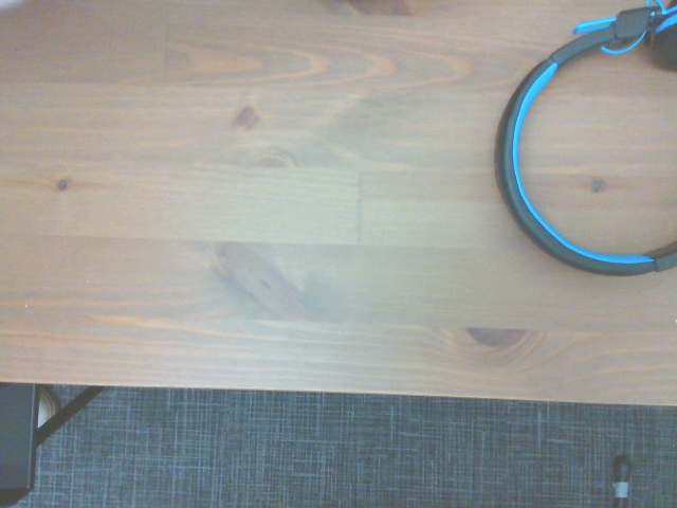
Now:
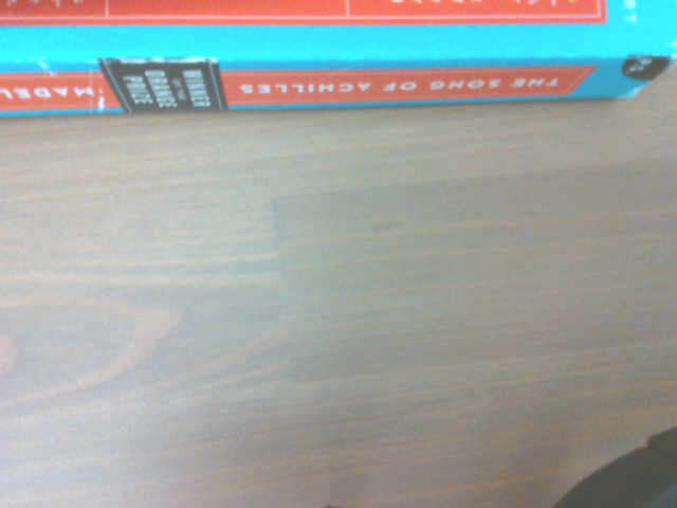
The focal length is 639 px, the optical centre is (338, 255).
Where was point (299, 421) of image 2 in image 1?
[584, 110]
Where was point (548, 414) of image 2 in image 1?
out of view
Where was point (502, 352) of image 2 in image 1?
[674, 94]
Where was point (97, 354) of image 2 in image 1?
[506, 72]
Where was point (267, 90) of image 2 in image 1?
out of view
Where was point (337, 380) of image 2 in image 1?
[602, 96]
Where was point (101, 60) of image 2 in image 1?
out of view
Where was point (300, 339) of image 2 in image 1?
[588, 77]
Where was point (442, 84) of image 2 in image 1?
out of view
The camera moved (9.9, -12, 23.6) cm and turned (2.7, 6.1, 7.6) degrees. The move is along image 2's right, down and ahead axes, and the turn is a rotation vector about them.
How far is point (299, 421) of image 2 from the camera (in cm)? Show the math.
Match in image 1: (584, 110)
Lens distortion: small
With the camera's turn undone = (584, 110) rotated by (-2.7, -6.1, -7.6) degrees = (489, 120)
Parallax in y = 120 − 421 = -301 px
Pixels from centre = 120 − 255 = -135 px
Depth = (focal length × move down − pixels from centre × move ahead) ÷ parallax = (639 × (-12) − (-135) × 23.6) ÷ (-301) = (-7668 − (-3186)) ÷ (-301) = -4482 ÷ (-301) = 14.9 cm
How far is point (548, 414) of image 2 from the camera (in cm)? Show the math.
Match in image 1: out of view, so can't triangulate
Depth by eye ≈ 15.6 cm
